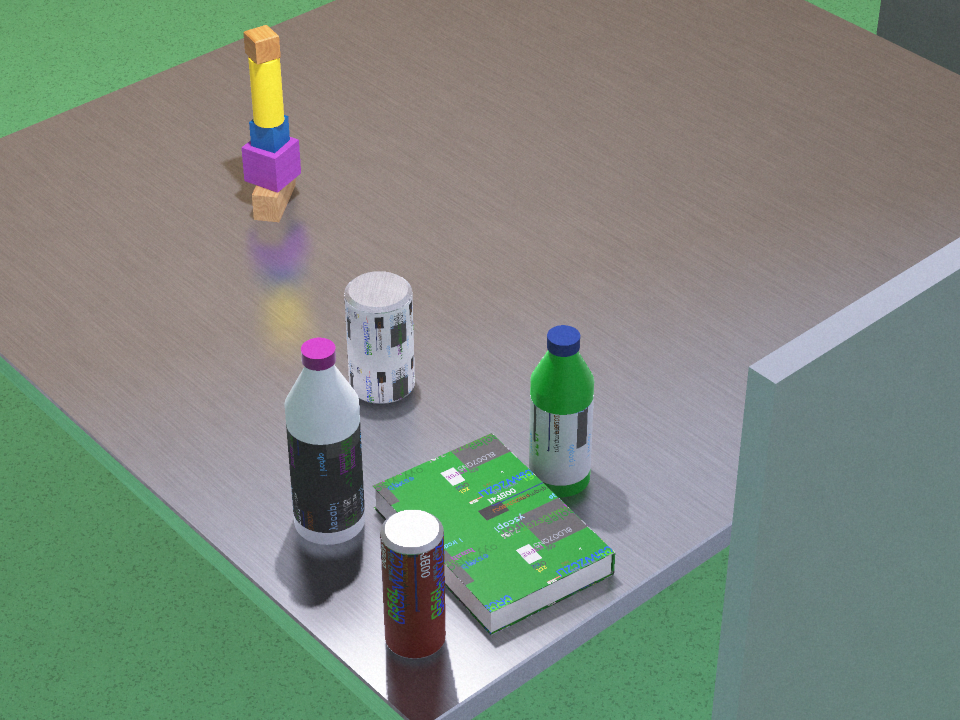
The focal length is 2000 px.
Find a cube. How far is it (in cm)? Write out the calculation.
Location: (269, 136)
Opposite edges: (250, 137), (288, 132)
Size in the image = √((288 - 250)² + (137 - 132)²) = 38 px
Real size ≈ 4.2 cm
Distance from the camera = focal length × real size / size in the image = 2000 × 4.2 / 38 = 221.1 cm
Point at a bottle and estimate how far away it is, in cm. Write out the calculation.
Location: (324, 449)
Opposite edges: (288, 443), (360, 439)
Size in the image = √((360 - 288)² + (443 - 439)²) = 72 px
Real size ≈ 6.5 cm
Distance from the camera = focal length × real size / size in the image = 2000 × 6.5 / 72 = 180.6 cm
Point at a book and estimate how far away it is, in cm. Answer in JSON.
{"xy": [500, 532], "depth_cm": 181.3}
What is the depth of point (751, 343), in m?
2.073
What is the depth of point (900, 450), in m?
1.246
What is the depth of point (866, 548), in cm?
128.1
